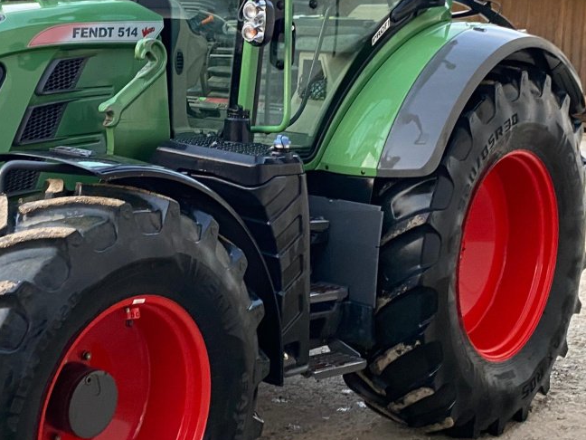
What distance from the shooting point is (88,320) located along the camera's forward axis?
8.96 ft

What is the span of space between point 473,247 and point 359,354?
967 mm

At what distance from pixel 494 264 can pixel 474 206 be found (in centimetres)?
33

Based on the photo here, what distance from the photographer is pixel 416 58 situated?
4144 millimetres

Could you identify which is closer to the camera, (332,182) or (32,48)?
(32,48)

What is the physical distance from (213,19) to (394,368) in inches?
52.2

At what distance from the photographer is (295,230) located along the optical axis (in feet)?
11.5

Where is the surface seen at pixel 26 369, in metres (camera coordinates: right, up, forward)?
(-0.61, -0.34, 2.57)

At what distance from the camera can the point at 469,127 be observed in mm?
4059

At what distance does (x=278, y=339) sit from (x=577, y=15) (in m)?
17.5

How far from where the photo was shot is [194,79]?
377 centimetres

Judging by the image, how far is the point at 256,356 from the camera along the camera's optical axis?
3160 mm

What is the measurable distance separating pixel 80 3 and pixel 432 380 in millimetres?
1720

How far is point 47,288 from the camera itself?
2.61 m

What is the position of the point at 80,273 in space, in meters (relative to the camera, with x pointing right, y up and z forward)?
(-0.50, -0.13, 2.67)

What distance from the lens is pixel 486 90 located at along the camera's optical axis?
4265 millimetres

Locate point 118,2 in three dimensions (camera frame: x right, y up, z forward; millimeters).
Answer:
(-560, 701, 3603)

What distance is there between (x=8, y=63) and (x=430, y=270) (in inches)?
60.5

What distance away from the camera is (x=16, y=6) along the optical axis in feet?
11.2
